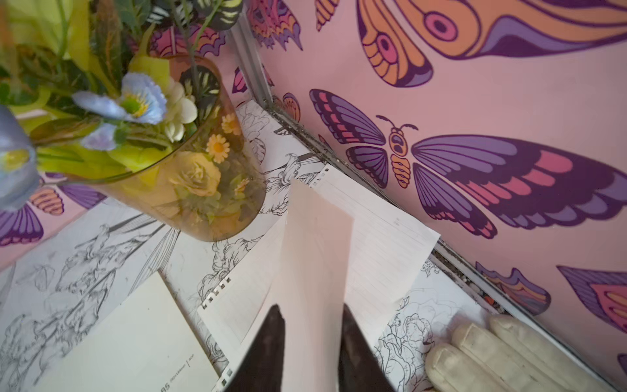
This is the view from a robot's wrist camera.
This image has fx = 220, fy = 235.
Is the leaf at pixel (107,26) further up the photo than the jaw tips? Yes.
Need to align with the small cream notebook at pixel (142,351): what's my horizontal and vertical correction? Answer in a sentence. The offset is 20.0cm to the left and 18.9cm down.
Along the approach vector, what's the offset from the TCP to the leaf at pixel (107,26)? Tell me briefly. 11.6cm along the approach axis.
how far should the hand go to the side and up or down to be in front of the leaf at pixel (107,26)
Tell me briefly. 13.8cm to the left and 11.5cm up, roughly.
